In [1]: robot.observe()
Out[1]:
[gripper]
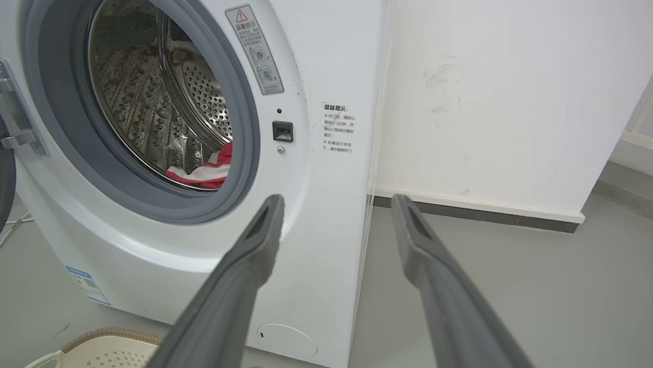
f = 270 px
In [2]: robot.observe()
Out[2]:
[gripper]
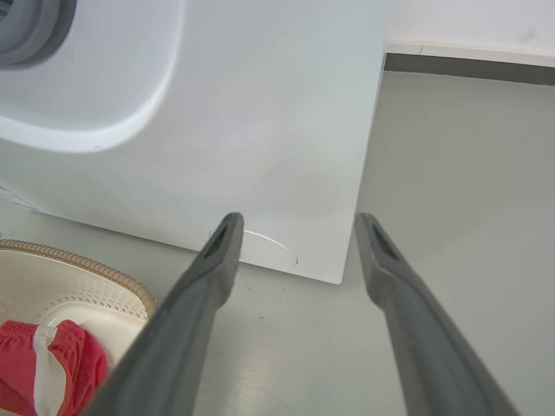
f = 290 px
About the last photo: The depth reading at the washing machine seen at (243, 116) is 17.7 cm.
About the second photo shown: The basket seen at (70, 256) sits 30.3 cm from the camera.
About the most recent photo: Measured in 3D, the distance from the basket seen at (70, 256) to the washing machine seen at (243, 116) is 25.6 cm.
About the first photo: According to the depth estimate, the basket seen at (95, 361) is 43.6 cm from the camera.
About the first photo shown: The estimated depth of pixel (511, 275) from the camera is 71.8 cm.
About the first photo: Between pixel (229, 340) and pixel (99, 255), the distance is 58.6 cm.
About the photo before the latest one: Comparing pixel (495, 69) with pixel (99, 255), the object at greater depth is pixel (495, 69).
